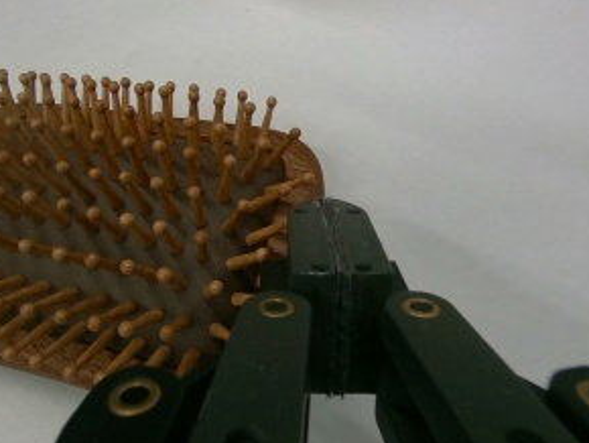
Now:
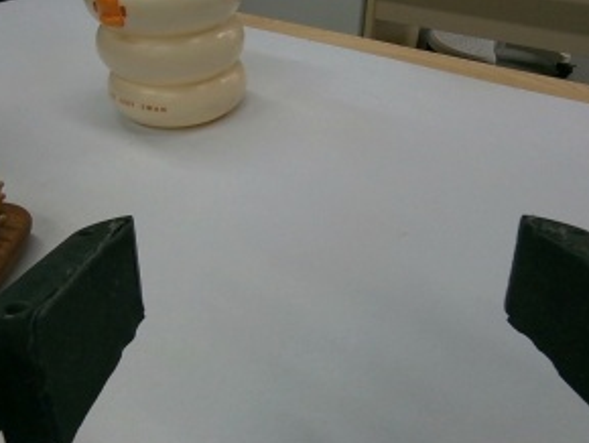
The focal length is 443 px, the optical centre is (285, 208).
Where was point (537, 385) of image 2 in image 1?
out of view
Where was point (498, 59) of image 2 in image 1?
out of view
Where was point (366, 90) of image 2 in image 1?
out of view
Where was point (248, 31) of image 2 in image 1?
out of view
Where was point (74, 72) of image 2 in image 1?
out of view
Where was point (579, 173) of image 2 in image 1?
out of view
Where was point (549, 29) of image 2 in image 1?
out of view
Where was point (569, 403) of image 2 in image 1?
out of view
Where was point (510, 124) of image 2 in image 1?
out of view
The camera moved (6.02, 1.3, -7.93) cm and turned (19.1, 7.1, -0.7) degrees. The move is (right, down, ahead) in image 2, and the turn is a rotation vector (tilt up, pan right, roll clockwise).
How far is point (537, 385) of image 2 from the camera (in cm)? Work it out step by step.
Same point in image 1: out of view, so can't triangulate
Depth ~ 16.7 cm
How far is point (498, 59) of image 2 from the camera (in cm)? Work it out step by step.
Same point in image 1: out of view, so can't triangulate
Depth ~ 178.1 cm
